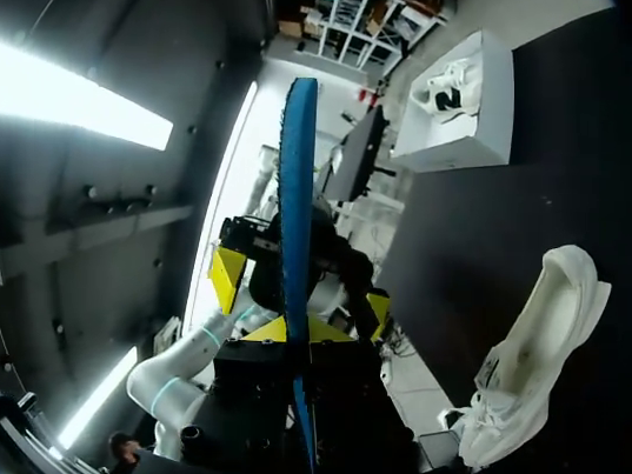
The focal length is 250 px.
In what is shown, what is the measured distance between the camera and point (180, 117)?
11.411ft

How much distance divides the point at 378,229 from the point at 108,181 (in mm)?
3385

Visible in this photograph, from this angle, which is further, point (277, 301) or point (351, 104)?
point (351, 104)

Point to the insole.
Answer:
(298, 209)

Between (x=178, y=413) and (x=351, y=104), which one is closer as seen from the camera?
(x=178, y=413)

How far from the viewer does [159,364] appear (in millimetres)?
413

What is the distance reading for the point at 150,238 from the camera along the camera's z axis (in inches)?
152.68

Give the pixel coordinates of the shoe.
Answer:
[532, 349]

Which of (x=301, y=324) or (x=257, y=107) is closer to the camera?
(x=301, y=324)

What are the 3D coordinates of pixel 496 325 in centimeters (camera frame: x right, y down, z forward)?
(27.9, 13.8, 29.3)

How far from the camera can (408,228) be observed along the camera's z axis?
67.9cm

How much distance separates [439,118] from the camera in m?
0.59

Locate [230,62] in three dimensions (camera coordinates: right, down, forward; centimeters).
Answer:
(-172.4, -359.5, 400.0)

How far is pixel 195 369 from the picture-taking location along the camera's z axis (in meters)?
0.49

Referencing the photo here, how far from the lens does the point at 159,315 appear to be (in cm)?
472.9

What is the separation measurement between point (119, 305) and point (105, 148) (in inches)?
103.17

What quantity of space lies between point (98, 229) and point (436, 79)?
3.02 metres

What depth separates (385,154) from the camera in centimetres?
324.3

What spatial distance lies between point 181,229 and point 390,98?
4.74 metres
